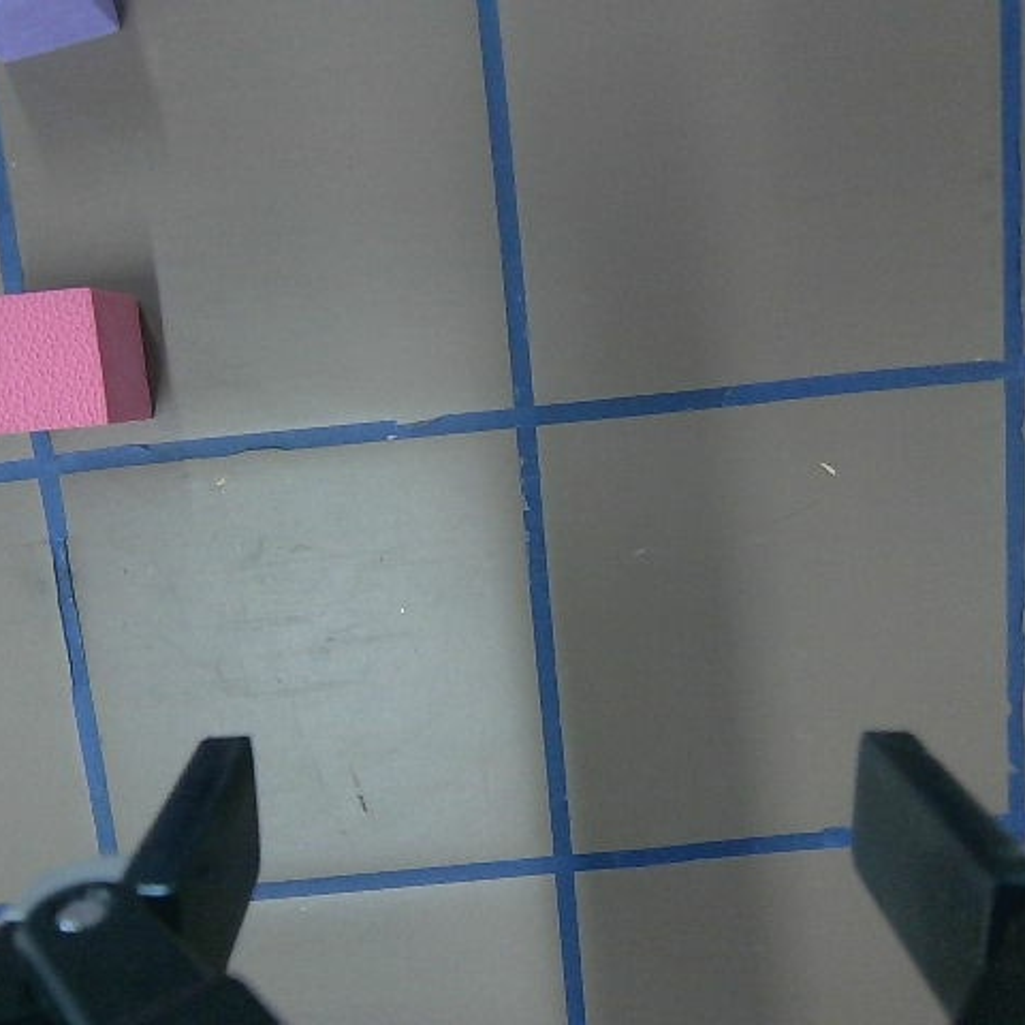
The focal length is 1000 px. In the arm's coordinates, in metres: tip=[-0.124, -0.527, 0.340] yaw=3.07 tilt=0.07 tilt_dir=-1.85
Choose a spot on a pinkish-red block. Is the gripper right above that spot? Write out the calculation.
Pinkish-red block: pixel (50, 364)
Spot straight below the gripper: (512, 490)
Offset right in the picture ~ -0.200 m
Offset up in the picture ~ 0.065 m
Picture right, in the arm's axes = (cos(yaw), sin(yaw)) = (cos(3.07), sin(3.07)) = (-0.997, 0.072)
Picture up, in the arm's axes = (-sin(yaw), cos(yaw)) = (-0.072, -0.997)
Move = offset right * picture right + offset up * picture up = -0.200 * (-0.997, 0.072) + 0.065 * (-0.072, -0.997) = (0.195, -0.079) m
Target = tip + move = (-0.124, -0.527) + (0.195, -0.079) = (0.071, -0.606) m
Distance to move = sqrt(0.195**2 + (-0.079)**2) = 0.210 m
Lined up (within 0.02 m)? 0.210 >= 0.02, so no
